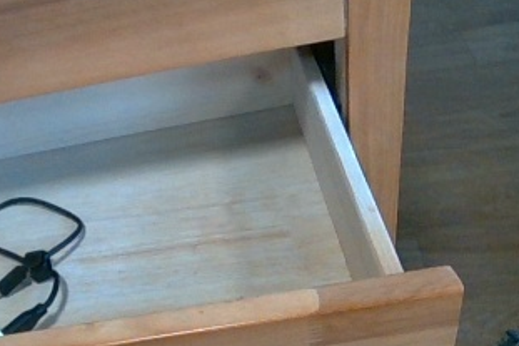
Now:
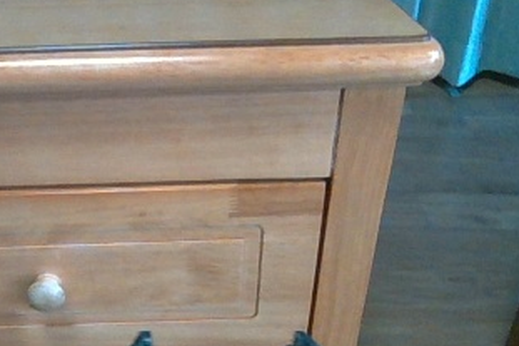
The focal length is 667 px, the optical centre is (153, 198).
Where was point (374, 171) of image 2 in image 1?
[391, 21]
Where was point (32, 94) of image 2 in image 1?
[23, 2]
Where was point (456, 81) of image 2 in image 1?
out of view
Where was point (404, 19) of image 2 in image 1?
out of view
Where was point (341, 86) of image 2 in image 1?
out of view
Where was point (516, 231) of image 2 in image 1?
out of view
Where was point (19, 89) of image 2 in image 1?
out of view
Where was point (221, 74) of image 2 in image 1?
out of view
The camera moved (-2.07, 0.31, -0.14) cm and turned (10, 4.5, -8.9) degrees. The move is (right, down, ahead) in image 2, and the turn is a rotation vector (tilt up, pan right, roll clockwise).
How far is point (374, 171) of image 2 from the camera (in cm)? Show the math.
In image 1: (391, 21)
Lens distortion: small
Without the rotation = (391, 21) rotated by (-10, -4.5, 8.9) degrees = (343, 176)
Disparity in x = 343 - 374 = -31 px
Pixels from centre = 343 - 153 = 190 px
Depth = (focal length × move right - pixels from centre × move ahead) / disparity = (667 × (-2.07) - 190 × (-0.14)) / (-31) = (-1380.69 - (-26.6)) / (-31) = -1354.09 / (-31) = 43.7 cm
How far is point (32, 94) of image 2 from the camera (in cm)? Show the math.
In image 1: (23, 2)
Lens distortion: small
Without the rotation = (23, 2) rotated by (-10, -4.5, 8.9) degrees = (-4, 100)
Disparity in x = -4 - 32 = -36 px
Pixels from centre = -4 - 153 = -157 px
Depth = (focal length × move right - pixels from centre × move ahead) / disparity = (667 × (-2.07) - (-157) × (-0.14)) / (-36) = (-1380.69 - 21.98) / (-36) = -1402.67 / (-36) = 39.0 cm
